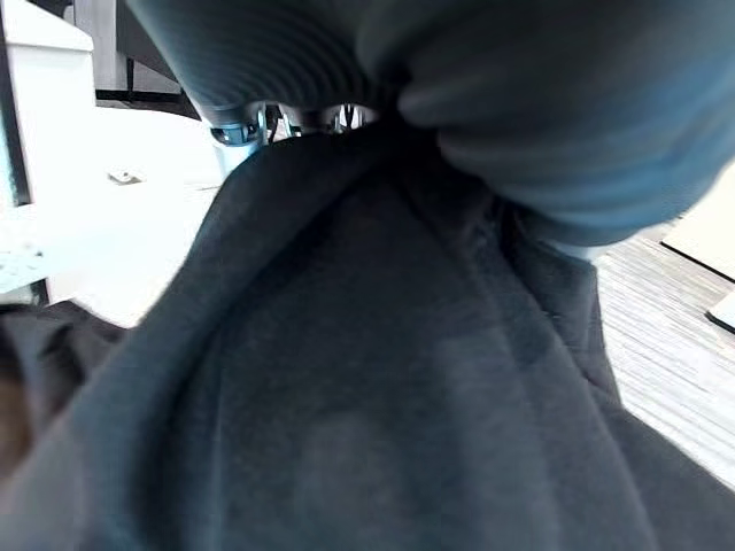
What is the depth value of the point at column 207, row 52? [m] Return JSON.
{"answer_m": 0.065}

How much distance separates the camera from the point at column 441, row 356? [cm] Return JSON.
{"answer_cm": 6.4}

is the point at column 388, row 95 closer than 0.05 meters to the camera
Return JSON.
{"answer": false}

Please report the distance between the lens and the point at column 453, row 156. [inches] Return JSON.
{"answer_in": 2.4}

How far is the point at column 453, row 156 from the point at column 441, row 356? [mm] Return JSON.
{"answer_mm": 35}

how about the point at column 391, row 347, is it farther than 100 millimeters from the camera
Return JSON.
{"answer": false}

